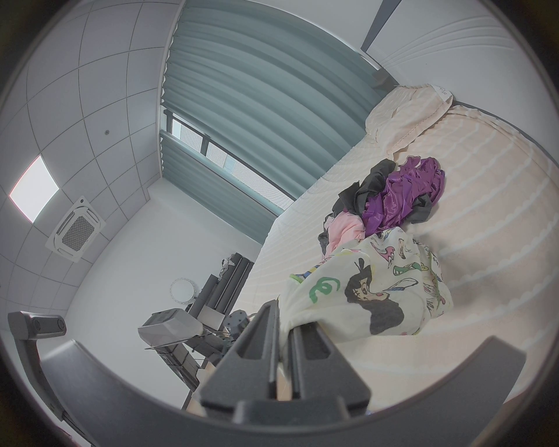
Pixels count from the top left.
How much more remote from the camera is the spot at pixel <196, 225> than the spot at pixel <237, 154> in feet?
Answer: 3.4 feet
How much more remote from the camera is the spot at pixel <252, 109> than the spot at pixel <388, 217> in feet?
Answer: 3.4 feet
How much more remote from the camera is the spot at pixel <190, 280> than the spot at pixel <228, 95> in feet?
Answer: 4.3 feet
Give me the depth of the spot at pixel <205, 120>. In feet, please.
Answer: 5.3 feet
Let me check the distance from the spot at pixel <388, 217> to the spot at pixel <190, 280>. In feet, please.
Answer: 10.7 feet
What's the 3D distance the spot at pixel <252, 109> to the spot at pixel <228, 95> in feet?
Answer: 1.1 feet
